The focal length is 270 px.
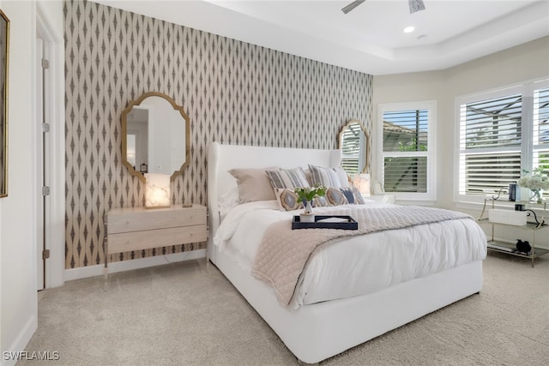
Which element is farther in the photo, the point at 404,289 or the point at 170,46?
the point at 170,46

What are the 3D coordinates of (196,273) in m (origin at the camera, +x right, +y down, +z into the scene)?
(-0.81, 0.93, 2.79)

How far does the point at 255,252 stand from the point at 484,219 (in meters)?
3.41

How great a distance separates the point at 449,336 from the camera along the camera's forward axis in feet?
5.63

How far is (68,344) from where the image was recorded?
1.63m

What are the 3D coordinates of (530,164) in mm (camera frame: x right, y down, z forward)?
(3300, -243, 3477)

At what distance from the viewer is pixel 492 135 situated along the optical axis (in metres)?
3.84

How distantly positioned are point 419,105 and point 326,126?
5.46ft

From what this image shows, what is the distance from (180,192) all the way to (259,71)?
1.88 metres

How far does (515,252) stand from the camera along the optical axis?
3.16 meters

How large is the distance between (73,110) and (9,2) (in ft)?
4.32

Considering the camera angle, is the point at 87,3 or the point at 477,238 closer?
the point at 477,238

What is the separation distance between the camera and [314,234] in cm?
158

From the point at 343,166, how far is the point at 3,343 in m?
4.13

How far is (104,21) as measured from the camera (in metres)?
2.72

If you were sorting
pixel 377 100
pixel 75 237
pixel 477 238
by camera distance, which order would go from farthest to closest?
pixel 377 100
pixel 75 237
pixel 477 238

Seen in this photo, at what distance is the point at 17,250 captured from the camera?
154 centimetres

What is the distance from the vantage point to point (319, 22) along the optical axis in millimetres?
3348

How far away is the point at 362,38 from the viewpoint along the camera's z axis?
146 inches

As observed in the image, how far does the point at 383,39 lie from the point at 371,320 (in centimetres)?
364

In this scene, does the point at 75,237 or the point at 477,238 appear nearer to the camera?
the point at 477,238

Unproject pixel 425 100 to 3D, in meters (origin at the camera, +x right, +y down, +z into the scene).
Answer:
(2.48, -1.35, 4.43)

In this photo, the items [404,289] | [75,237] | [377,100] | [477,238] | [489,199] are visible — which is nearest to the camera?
[404,289]
